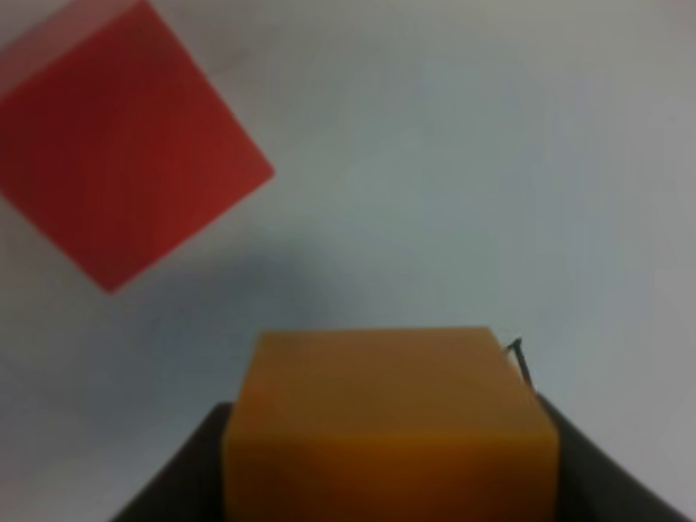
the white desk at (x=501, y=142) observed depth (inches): 8.0
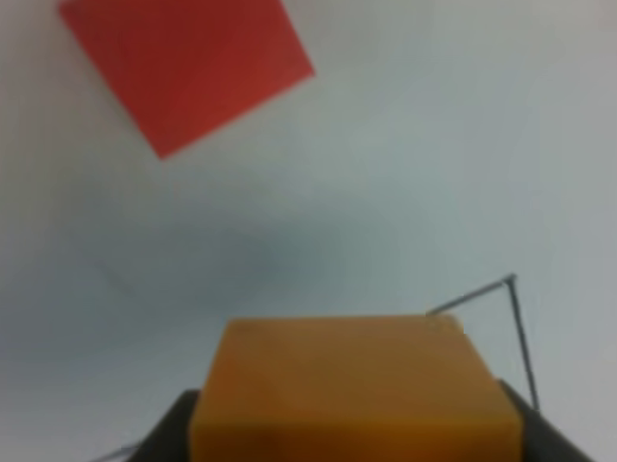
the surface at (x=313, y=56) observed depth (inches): 7.8
